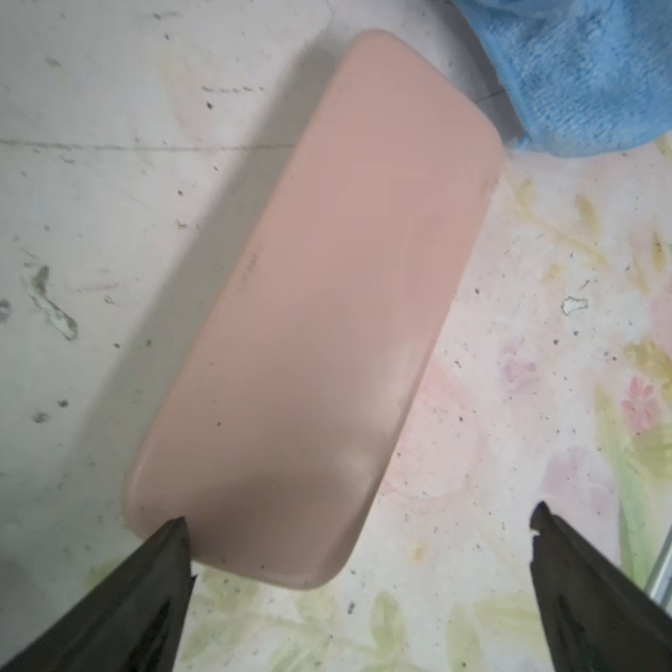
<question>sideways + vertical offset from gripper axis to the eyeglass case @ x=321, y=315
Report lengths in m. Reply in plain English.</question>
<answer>The sideways and vertical offset from the gripper's axis to the eyeglass case @ x=321, y=315 is 0.013 m left and 0.041 m up.</answer>
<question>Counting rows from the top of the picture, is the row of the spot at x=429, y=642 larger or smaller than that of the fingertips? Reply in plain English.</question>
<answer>The row number is larger for the spot at x=429, y=642.</answer>
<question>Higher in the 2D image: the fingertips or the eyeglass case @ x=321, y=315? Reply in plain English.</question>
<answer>The eyeglass case @ x=321, y=315 is higher in the 2D image.</answer>
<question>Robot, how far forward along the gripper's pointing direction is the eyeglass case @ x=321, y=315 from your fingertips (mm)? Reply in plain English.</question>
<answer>The eyeglass case @ x=321, y=315 lies ahead of the gripper tips, along the gripper axis, by 39 mm.</answer>
